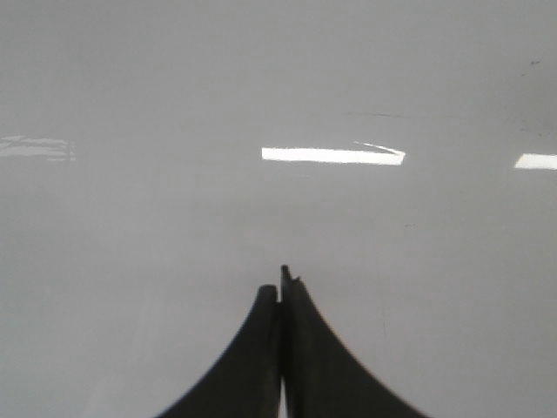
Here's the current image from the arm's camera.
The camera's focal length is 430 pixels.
Work out how far the spot at pixel (x=149, y=202) is from the camera's viewpoint. Use a full sentence. From where the picture was taken, the spot at pixel (x=149, y=202) is about 40 centimetres away.
How far off is the spot at pixel (x=121, y=345) from whoever took this picture? Use a full sentence. Measured from the camera, the spot at pixel (x=121, y=345) is 41 centimetres away.
Does the spot at pixel (x=292, y=103) lie beyond 82 centimetres of the camera? no
camera to the spot at pixel (x=536, y=369) distance pls
Use a full sentence. The spot at pixel (x=536, y=369) lies at roughly 39 centimetres from the camera.
distance camera the spot at pixel (x=44, y=184)
Use a full sentence. The distance from the camera to the spot at pixel (x=44, y=184) comes out to 41 centimetres.
